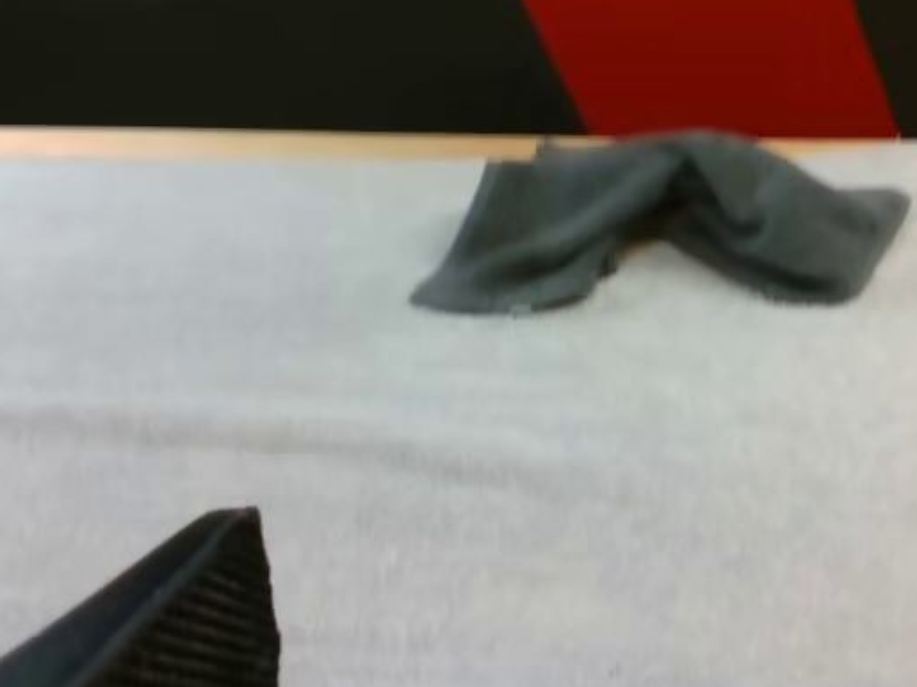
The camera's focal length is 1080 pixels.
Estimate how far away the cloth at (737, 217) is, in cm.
64.1
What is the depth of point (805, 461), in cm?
50.7
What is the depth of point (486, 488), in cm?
50.7
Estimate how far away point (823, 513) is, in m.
0.48
